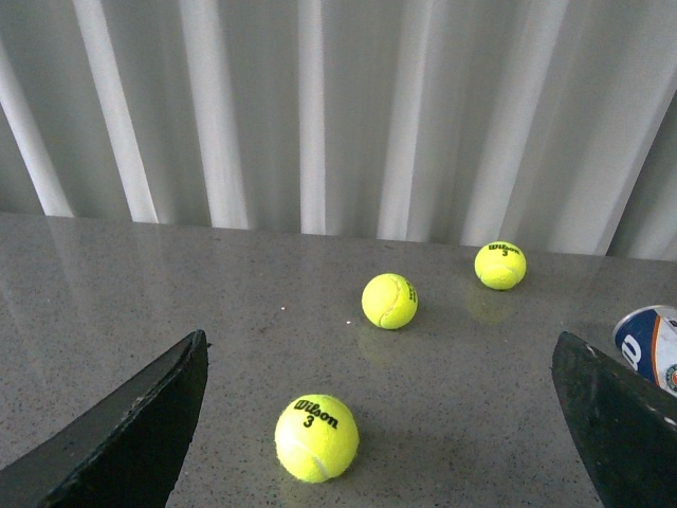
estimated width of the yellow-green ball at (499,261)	68 mm.
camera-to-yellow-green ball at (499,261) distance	582 mm.
